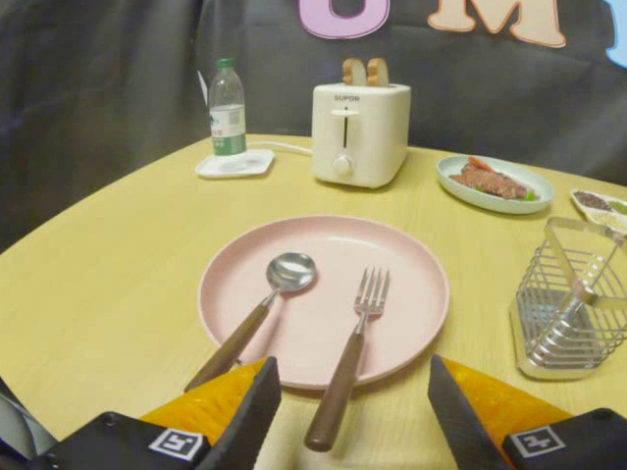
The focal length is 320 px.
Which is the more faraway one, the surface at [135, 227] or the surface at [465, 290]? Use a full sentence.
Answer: Of the surface at [135, 227] and the surface at [465, 290], the one sitting further away is the surface at [135, 227].
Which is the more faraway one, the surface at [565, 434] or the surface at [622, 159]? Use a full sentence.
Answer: Of the surface at [565, 434] and the surface at [622, 159], the one sitting further away is the surface at [622, 159].
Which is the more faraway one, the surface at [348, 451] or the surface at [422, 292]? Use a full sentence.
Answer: Of the surface at [348, 451] and the surface at [422, 292], the one sitting further away is the surface at [422, 292].
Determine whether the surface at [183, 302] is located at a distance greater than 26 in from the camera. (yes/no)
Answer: No.
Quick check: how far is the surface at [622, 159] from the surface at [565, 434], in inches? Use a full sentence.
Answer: As the crow flies, the surface at [622, 159] to the surface at [565, 434] is 35.4 in.
